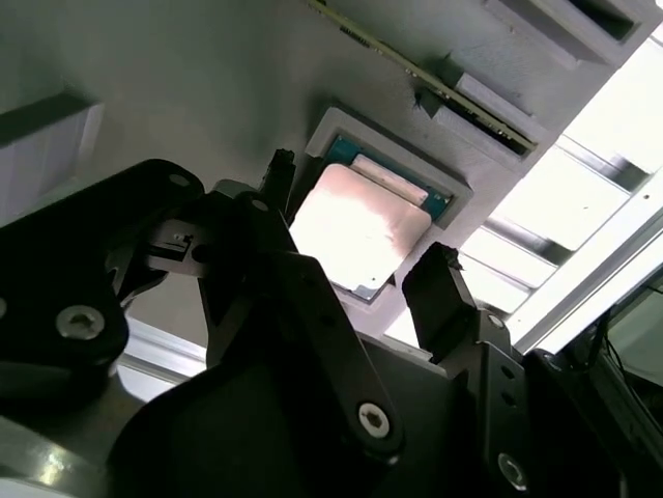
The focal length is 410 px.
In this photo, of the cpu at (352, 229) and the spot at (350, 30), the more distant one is the cpu at (352, 229).
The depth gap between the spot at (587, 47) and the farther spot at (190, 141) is 40 mm.
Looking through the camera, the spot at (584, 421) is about 88 mm away.
